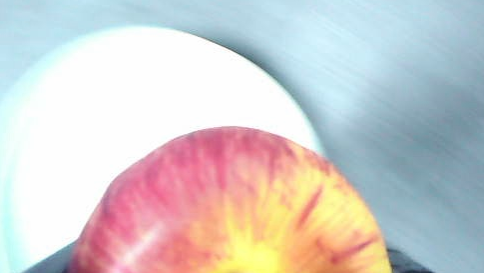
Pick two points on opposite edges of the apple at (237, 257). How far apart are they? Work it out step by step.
Real size ≈ 7.2 cm
Edge pixels: (72, 257), (387, 257)
Size in the image = 387 − 72 = 315 px
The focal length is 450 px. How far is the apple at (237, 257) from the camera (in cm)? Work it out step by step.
Depth = focal length × real size ÷ size in the image = 450 × 7.2 ÷ 315 = 10.3 cm
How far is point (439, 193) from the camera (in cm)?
25.8
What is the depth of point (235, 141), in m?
0.104
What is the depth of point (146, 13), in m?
0.296
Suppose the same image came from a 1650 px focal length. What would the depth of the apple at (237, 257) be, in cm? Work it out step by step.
Depth = focal length × real size ÷ size in the image = 1650 × 7.2 ÷ 315 = 37.7 cm
